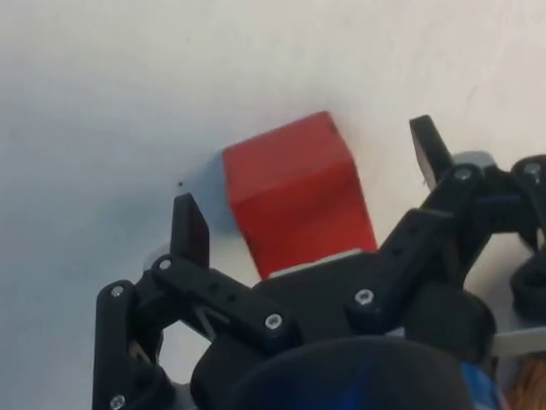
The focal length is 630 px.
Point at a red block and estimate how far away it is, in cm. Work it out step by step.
Pixel: (294, 197)
Edges: (234, 212), (358, 178)
Size in pixels = sqrt((358 - 234)^2 + (212 - 178)^2) = 129 px
Actual size: about 4.9 cm
Distance from the camera = focal length * actual size / size in pixels = 630 * 4.9 / 129 = 23.9 cm
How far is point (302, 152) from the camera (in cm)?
25.6
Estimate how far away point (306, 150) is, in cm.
25.6
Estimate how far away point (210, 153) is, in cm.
28.7
